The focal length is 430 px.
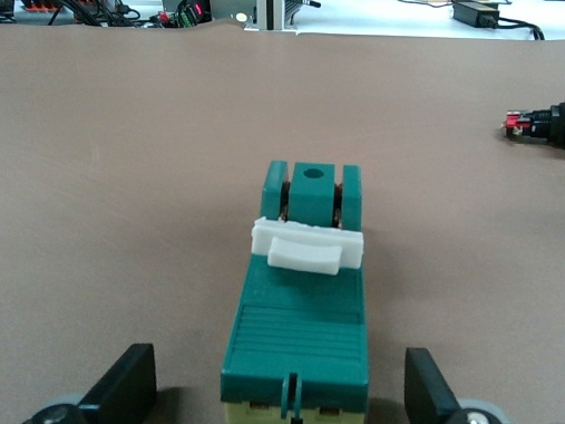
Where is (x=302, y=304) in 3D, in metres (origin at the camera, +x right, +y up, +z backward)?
(0.007, -0.031, -0.144)

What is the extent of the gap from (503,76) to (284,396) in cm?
48.2

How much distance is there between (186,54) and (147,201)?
34.4 centimetres

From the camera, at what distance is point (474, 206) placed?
250 mm

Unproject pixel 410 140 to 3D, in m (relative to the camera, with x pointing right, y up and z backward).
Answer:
(0.100, 0.056, -0.331)

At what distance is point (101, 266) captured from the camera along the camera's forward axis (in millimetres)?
208

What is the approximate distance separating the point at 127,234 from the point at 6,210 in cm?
7.7

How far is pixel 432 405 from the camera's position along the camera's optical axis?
114 mm

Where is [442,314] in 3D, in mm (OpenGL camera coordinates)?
(68, -43, -180)

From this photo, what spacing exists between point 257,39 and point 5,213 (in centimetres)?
46.0

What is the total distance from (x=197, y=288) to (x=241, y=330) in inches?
2.53

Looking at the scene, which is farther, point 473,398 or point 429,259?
point 429,259

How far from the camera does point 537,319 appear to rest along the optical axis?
0.580 ft

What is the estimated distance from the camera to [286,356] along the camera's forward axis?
0.128 m

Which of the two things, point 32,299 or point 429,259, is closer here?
point 32,299

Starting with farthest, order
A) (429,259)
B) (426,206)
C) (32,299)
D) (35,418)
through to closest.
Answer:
(426,206), (429,259), (32,299), (35,418)

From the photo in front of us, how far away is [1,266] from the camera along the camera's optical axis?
208mm

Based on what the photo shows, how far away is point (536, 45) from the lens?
0.619m

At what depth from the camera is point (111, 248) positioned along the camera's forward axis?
0.719ft

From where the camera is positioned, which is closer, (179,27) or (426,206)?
(426,206)

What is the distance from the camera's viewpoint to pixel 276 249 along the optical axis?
5.41 inches

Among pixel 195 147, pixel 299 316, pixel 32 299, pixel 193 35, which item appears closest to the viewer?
pixel 299 316

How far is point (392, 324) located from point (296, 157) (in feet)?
0.515
